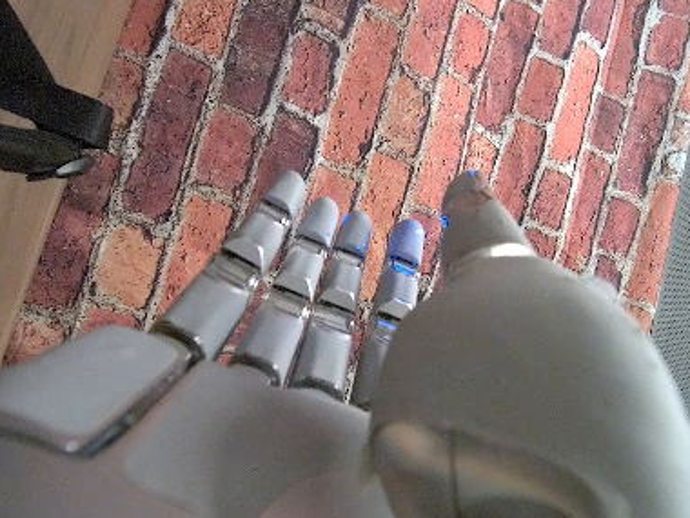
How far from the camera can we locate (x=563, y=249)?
2.113ft

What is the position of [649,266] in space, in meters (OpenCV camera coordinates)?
(0.508, 0.013, 0.666)

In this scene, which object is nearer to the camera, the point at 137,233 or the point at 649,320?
the point at 137,233

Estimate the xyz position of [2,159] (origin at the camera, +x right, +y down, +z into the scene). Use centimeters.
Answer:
(-19.0, -5.0, 23.3)

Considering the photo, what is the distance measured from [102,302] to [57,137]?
10.15 inches

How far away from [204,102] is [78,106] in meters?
0.261

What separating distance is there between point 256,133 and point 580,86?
51.5 centimetres

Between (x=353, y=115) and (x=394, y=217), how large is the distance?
5.43 inches

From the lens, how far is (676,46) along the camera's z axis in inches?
27.32

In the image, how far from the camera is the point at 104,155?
1.570 ft

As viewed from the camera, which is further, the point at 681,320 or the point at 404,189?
the point at 681,320

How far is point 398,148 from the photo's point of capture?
57.6 centimetres

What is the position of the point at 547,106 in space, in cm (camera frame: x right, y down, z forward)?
(31.7, -21.8, 64.6)

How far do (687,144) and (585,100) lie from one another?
19.4 cm

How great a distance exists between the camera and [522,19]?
644mm

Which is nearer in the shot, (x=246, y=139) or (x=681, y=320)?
(x=246, y=139)

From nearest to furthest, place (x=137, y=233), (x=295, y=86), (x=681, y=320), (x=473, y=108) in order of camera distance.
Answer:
(x=137, y=233) < (x=295, y=86) < (x=473, y=108) < (x=681, y=320)

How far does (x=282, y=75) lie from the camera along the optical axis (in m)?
0.539

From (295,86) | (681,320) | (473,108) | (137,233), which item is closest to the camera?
(137,233)

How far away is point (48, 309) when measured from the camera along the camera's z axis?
0.449 metres

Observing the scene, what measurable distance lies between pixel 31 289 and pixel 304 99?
378mm

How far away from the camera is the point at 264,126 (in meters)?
0.532

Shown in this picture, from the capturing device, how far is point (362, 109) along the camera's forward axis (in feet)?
1.851
